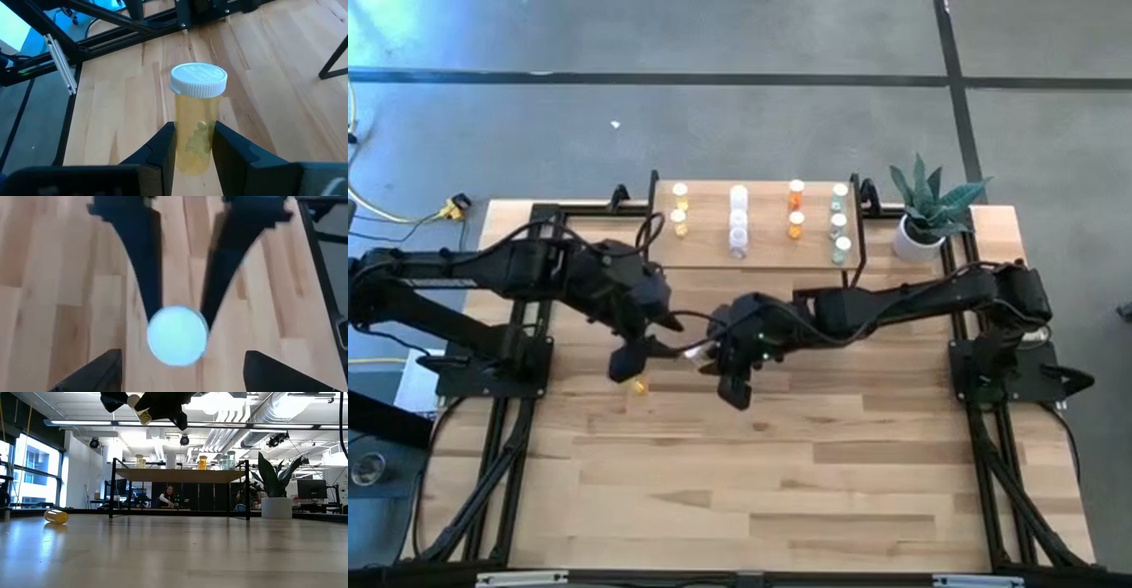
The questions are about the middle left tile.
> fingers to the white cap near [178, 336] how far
0.7 in
